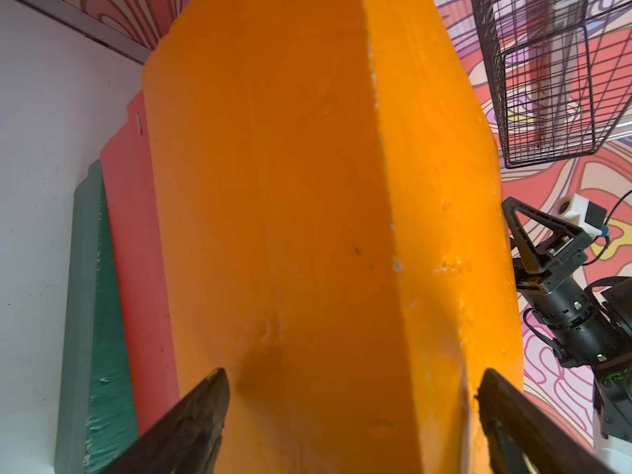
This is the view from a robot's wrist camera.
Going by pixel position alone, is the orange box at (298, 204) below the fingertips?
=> No.
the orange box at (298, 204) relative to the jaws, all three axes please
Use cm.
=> 1.5 cm left, 6.0 cm up and 1.0 cm forward.
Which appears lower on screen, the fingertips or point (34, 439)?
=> Point (34, 439).
